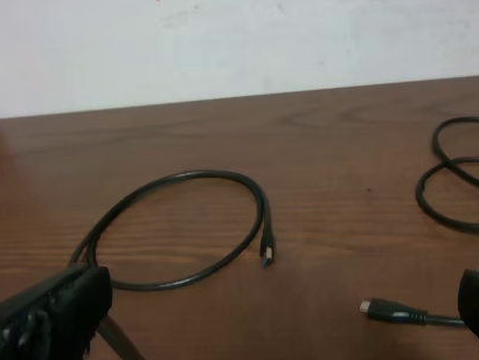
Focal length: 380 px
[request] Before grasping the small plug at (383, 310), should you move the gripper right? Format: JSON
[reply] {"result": true}
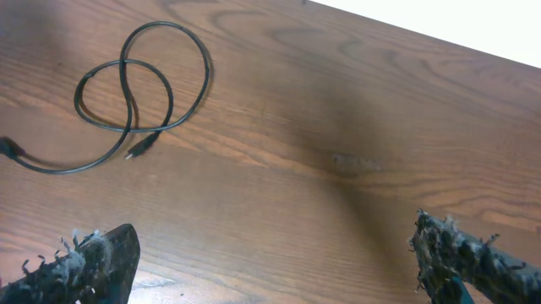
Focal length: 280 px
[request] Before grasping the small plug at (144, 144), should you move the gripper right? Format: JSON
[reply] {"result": false}
